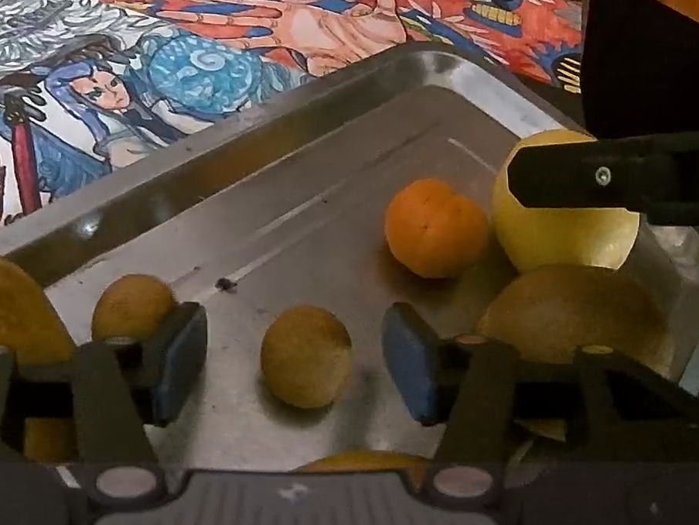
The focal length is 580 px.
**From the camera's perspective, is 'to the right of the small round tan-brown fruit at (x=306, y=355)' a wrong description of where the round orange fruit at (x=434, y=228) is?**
no

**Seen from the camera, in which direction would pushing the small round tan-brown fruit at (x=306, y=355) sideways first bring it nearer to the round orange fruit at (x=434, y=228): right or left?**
right

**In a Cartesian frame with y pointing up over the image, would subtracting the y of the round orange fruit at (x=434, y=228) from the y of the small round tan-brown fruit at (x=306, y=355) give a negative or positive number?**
negative

